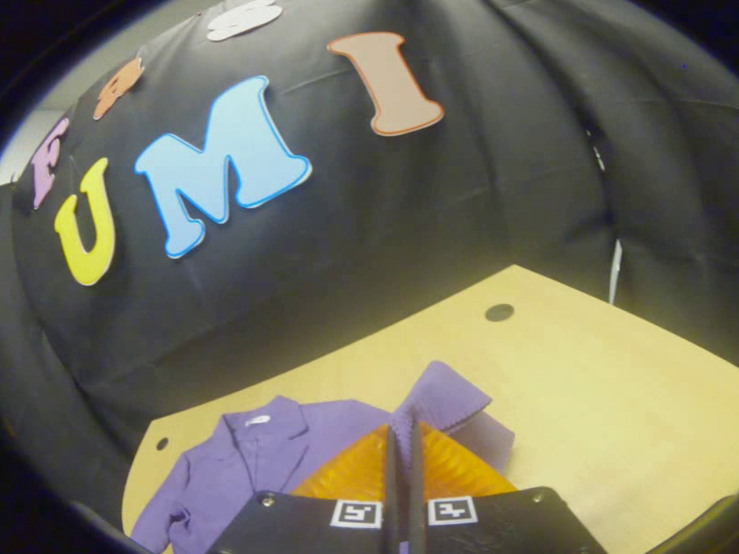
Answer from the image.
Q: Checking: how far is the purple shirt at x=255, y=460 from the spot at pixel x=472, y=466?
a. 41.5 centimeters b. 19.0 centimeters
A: a
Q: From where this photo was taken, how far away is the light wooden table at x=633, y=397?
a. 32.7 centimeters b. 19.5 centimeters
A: b
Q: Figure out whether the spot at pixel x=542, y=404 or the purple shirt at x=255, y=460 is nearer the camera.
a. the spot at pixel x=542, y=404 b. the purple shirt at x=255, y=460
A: a
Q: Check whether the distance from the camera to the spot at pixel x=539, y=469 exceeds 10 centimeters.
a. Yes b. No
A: a
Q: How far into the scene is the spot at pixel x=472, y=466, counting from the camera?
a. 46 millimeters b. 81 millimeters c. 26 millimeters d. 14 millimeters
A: b
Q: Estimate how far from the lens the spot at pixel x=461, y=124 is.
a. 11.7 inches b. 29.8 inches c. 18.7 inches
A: c
